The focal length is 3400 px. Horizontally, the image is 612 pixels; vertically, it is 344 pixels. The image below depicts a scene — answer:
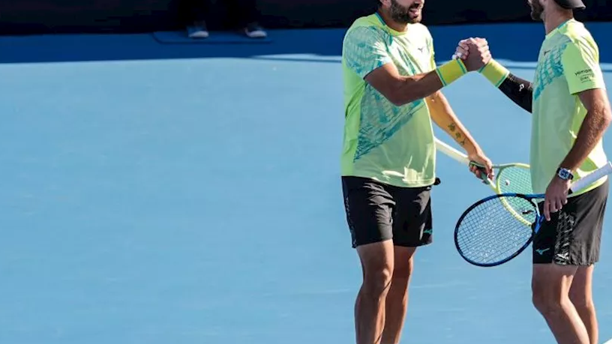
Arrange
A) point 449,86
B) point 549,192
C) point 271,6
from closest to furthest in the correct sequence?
point 549,192 < point 449,86 < point 271,6

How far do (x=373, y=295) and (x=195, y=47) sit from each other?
750 inches

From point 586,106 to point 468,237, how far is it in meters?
1.15

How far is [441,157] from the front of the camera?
2413cm

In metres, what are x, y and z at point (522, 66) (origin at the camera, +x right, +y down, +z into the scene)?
(2.01, -0.98, 31.65)

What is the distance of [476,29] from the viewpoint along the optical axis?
35819 millimetres

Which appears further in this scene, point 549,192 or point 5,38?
point 5,38

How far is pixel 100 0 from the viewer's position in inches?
1370

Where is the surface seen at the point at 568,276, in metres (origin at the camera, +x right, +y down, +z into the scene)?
(1.05, 0.42, 13.69)

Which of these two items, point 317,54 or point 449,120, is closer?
point 449,120

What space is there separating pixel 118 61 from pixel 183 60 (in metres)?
0.62

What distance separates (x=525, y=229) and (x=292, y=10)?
2080cm

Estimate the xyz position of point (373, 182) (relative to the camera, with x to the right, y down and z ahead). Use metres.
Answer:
(0.28, 0.04, 14.40)

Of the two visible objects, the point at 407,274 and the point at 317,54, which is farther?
the point at 317,54

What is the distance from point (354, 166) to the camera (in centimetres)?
1444

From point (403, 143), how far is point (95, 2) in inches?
810

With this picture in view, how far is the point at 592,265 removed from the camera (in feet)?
45.6

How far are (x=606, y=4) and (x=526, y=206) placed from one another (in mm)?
22112

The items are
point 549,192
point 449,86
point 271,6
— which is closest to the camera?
point 549,192

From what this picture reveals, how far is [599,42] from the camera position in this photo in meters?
34.1

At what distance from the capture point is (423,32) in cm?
1490

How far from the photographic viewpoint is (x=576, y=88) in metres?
13.3

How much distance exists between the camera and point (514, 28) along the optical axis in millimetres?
35888
